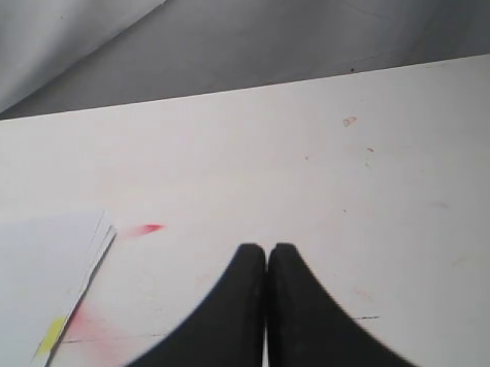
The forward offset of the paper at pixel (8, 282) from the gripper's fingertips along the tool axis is 26.0 cm.
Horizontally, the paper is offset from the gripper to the left.
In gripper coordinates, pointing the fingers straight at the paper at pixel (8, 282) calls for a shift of 20.3 cm to the left and 16.3 cm down.
